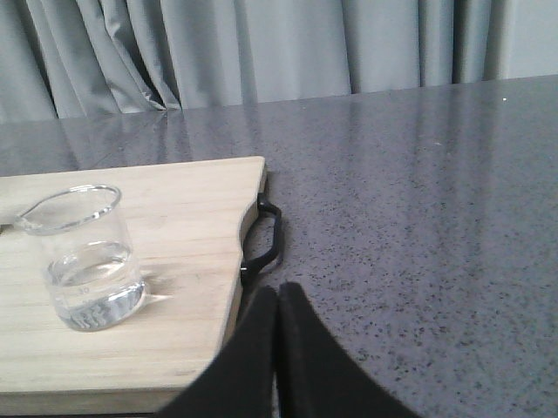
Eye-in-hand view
How far in front of the tool tip does the black handle seen at x=263, y=236 sit along the approach axis, ignoring sideways offset in inches? No need to be exact. -> 7 inches
For alignment with the black handle seen at x=263, y=236, would you move the gripper left or right? -> left
